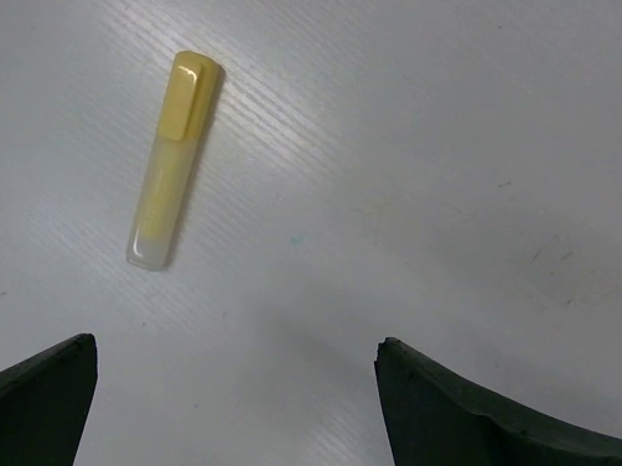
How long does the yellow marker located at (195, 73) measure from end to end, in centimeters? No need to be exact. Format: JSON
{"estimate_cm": 12}
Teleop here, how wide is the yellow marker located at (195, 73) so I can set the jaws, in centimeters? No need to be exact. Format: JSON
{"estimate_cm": 2}
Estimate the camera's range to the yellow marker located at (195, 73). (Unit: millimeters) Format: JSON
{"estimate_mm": 245}
